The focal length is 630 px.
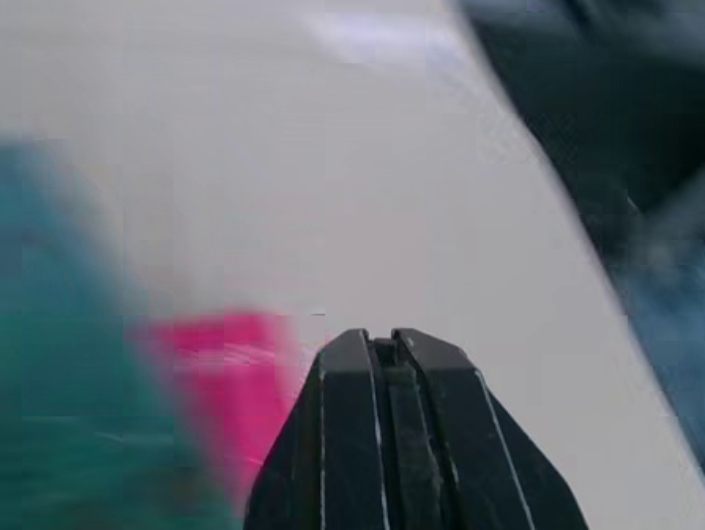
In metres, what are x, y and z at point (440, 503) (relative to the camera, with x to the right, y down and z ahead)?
(0.009, 0.024, 0.062)

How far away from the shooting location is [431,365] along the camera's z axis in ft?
0.256

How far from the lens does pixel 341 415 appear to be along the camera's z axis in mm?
69

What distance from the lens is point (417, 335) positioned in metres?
0.091

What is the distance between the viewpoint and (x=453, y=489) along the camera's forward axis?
0.203 feet

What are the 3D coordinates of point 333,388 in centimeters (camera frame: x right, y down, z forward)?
(-0.2, 1.4, 7.2)

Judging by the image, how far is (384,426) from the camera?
6.9cm

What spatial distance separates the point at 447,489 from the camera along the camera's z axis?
0.063 metres

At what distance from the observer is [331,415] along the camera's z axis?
0.226ft

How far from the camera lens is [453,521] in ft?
0.198

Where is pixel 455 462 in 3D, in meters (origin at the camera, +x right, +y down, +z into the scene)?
(0.010, 0.020, 0.064)

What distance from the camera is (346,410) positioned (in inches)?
2.73
